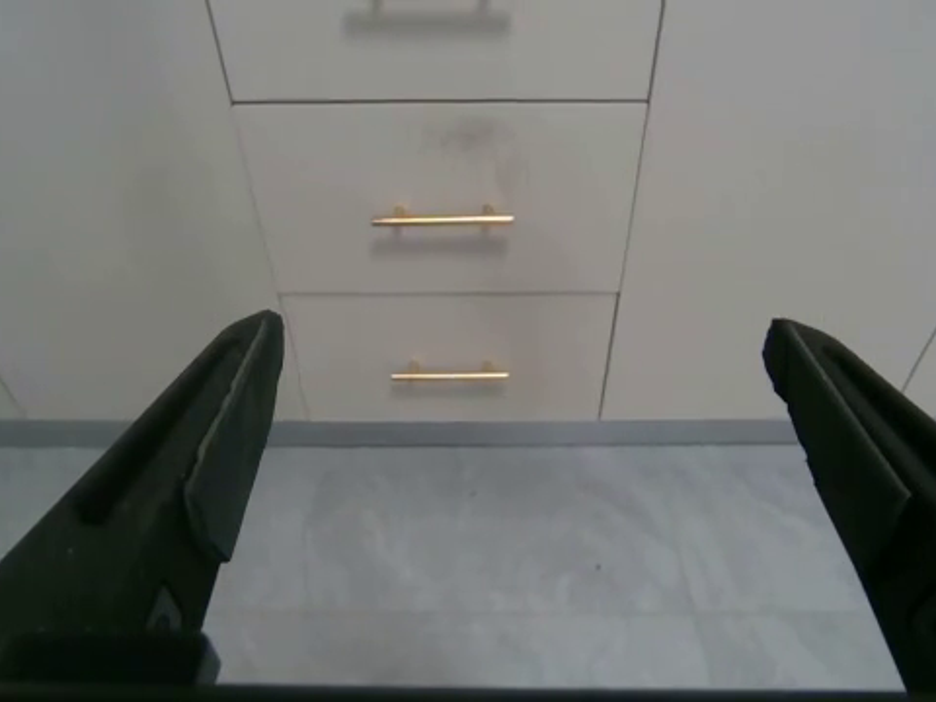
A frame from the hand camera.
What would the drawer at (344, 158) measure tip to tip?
38.9 cm
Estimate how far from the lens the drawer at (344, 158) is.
63.4 cm
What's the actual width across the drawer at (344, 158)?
20.5 cm
